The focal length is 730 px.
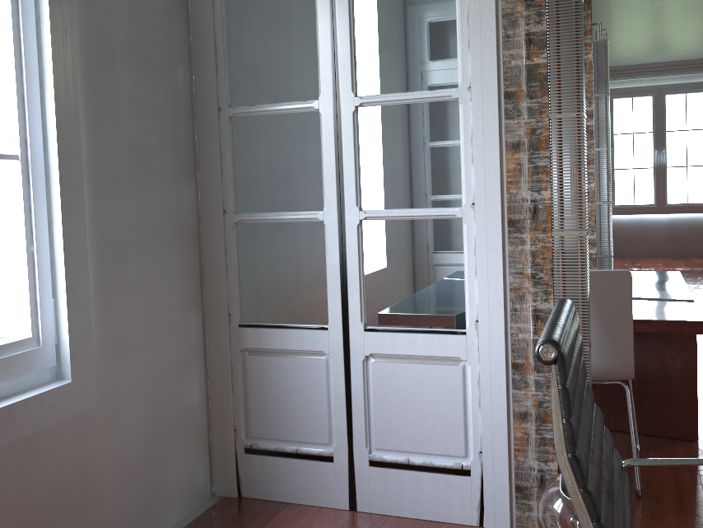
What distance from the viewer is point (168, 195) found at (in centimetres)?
284

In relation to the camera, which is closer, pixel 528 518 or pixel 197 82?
pixel 528 518

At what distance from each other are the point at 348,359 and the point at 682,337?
170 centimetres

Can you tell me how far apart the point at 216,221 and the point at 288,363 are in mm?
651

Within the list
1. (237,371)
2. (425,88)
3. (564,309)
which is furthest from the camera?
(237,371)

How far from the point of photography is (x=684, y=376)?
3.49 meters

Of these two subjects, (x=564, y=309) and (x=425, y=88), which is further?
(x=425, y=88)

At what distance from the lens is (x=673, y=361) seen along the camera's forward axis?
138 inches

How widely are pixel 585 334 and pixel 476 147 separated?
751 millimetres

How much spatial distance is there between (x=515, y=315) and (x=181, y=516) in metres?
1.54

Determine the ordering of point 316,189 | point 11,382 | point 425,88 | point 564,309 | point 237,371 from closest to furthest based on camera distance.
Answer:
point 564,309 → point 11,382 → point 425,88 → point 316,189 → point 237,371

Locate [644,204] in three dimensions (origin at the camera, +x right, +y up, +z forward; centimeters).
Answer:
(457, 92, 1123)

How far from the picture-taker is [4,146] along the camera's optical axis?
2403 millimetres

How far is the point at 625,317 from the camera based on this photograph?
2.82 meters

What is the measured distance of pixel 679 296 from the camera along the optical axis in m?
3.65

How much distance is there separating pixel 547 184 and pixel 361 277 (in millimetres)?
780

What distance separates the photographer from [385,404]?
9.31 ft

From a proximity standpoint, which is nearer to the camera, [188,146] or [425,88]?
[425,88]

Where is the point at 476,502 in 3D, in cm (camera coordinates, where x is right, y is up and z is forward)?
(46, -88, 274)

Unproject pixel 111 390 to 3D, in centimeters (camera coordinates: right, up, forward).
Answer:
(-83, -44, 256)

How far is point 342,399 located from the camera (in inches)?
114

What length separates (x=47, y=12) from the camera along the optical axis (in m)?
2.28

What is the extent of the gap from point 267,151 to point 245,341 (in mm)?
782
